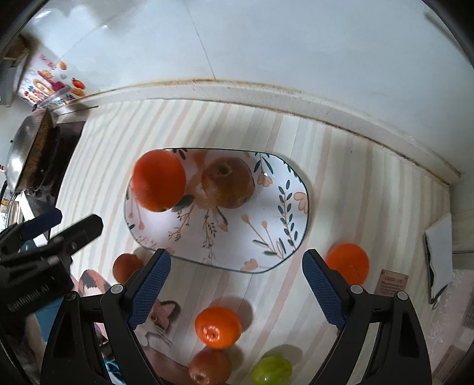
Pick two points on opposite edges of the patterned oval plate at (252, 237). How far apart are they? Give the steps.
Actual span ≈ 16.0 cm
Opposite edges: (210, 264), (223, 149)
Span in the image = sqrt((223 - 210)^2 + (264 - 149)^2) = 116 px
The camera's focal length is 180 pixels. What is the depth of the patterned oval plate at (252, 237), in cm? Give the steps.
Depth = focal length * actual span / span in the image = 180 * 16.0 / 116 = 24.8 cm
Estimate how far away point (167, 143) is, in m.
0.31
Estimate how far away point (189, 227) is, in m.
0.26
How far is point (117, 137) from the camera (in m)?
0.34
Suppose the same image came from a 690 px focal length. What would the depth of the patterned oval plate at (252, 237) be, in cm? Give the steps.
Depth = focal length * actual span / span in the image = 690 * 16.0 / 116 = 95.2 cm
